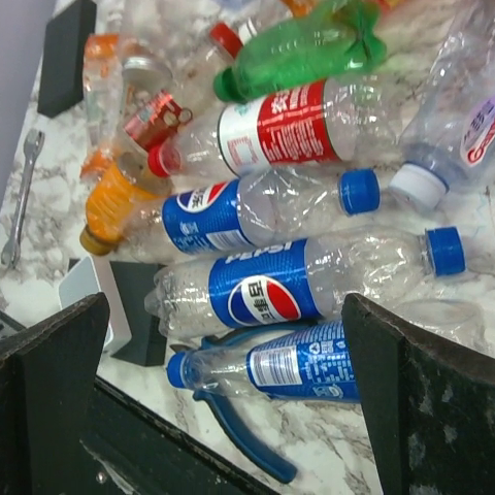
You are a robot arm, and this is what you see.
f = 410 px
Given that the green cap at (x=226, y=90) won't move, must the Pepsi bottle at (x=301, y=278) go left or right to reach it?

left

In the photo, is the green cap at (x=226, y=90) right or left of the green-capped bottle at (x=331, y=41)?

left

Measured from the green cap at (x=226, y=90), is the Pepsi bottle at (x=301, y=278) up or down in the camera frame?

down

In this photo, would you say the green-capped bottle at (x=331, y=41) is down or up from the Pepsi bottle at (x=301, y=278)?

up

